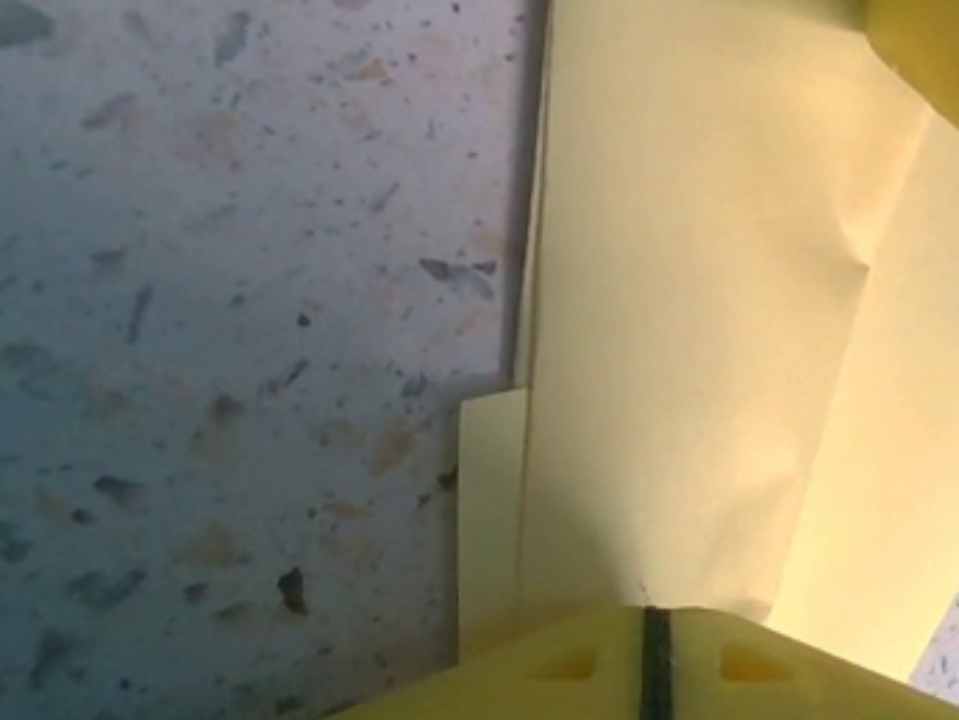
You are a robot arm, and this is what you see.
> To aim at the paper seen at (813, 326), where should the TCP go, across and up or down? Answer in millimeters. A rough figure will do.
15 millimeters to the right and 18 millimeters up
> Forward distance along the tool axis, fingertips to the paper seen at (813, 326)? Answer in millimeters. A rough figure will do.
28 millimeters
